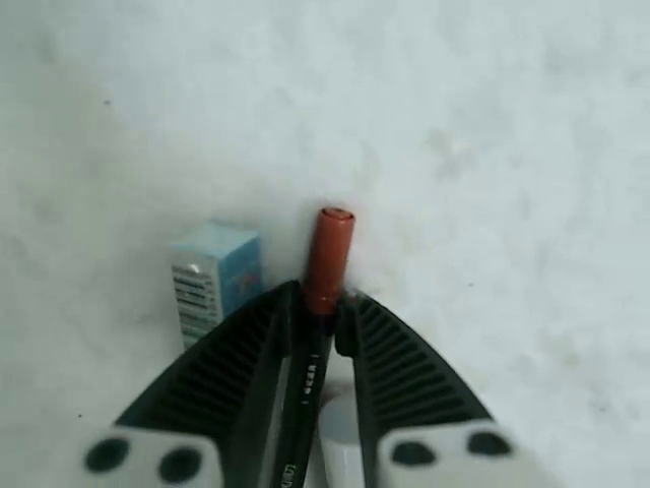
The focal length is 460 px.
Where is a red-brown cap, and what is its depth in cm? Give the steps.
Position in the image: (330, 249)
Endpoints: (316, 314), (337, 209)
Span in the image = sqrt((337 - 316)^2 + (314 - 209)^2) = 107 px
Actual span: about 3.2 cm
Depth = focal length * actual span / span in the image = 460 * 3.2 / 107 = 13.8 cm
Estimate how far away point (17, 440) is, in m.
0.175
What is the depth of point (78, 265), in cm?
14.8
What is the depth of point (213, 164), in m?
0.134
